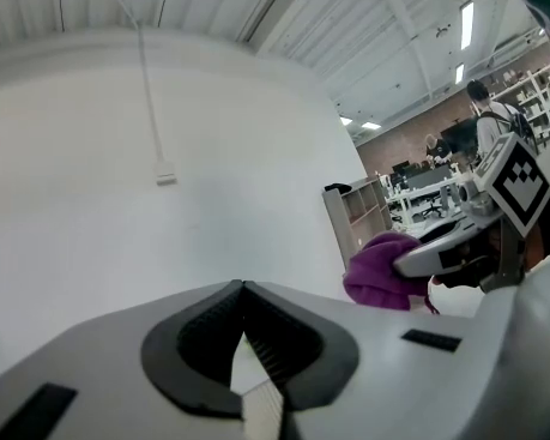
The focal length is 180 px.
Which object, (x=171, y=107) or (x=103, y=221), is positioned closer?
(x=103, y=221)

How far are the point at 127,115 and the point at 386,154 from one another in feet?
21.679

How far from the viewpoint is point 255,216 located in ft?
2.907

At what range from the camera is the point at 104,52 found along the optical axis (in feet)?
1.474

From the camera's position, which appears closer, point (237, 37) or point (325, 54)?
point (237, 37)

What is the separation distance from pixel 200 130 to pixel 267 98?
2.119 feet

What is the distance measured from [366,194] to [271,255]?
3.631ft

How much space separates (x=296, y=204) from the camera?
1.081m

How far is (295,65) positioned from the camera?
1.571m

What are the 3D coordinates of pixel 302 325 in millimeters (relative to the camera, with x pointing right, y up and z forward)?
(13, -44, 74)

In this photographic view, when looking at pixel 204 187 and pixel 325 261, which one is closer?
pixel 204 187

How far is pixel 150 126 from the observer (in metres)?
0.617

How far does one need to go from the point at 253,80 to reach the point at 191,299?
146.0 centimetres

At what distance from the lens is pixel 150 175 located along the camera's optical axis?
23.77 inches

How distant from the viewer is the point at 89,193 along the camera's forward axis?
44.6 cm

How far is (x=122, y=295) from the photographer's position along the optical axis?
488 millimetres

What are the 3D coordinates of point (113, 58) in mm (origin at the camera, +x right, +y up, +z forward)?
(-837, 865, 486)

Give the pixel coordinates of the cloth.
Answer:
(382, 270)
